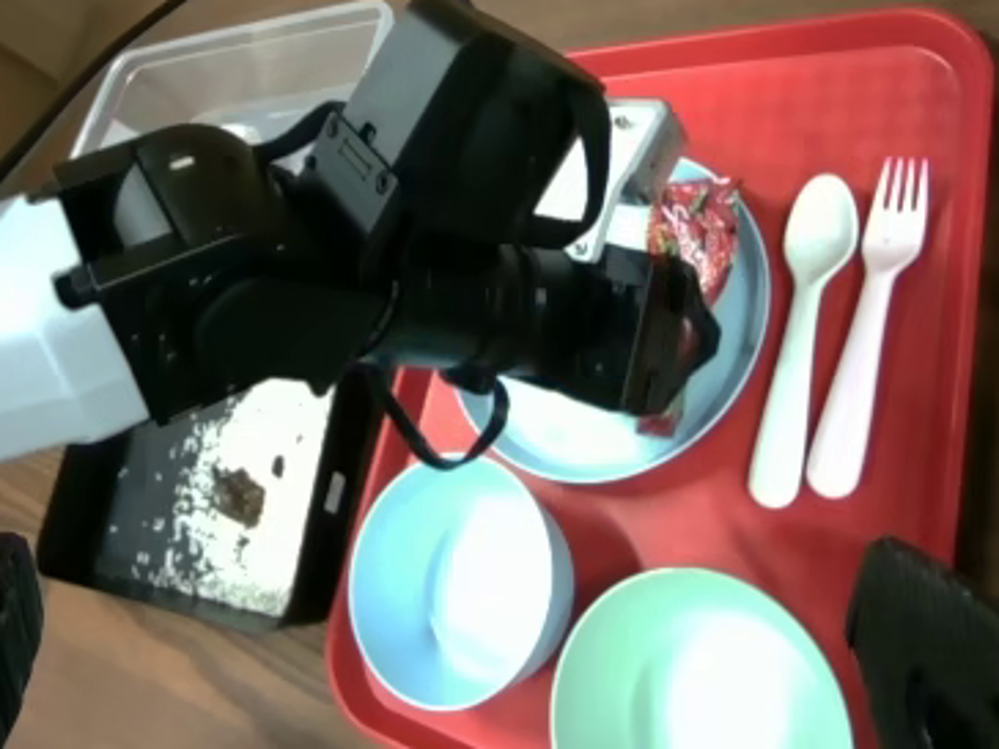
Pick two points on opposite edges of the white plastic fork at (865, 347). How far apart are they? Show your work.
Physical span ≈ 15.8 cm
Edges: (829, 494), (913, 159)
Span in pixels = √((913 − 829)² + (494 − 159)²) = 345 px
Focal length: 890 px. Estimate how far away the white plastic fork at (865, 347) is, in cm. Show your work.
Distance = focal length × physical span / span in pixels = 890 × 15.8 / 345 = 40.8 cm
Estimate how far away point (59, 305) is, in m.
0.232
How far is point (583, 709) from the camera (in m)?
0.375
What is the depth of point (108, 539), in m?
0.654
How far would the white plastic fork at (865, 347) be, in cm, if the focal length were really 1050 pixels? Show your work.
Distance = focal length × physical span / span in pixels = 1050 × 15.8 / 345 = 48.1 cm
